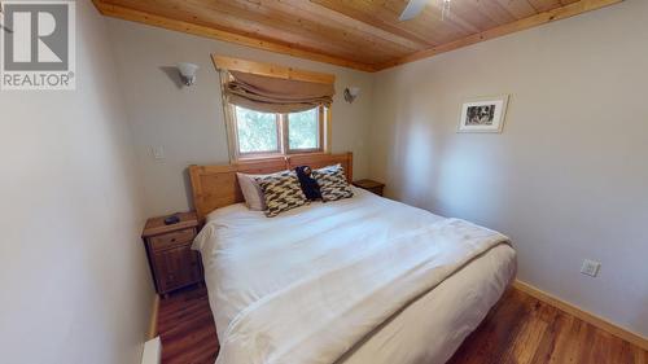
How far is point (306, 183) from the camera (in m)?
2.402
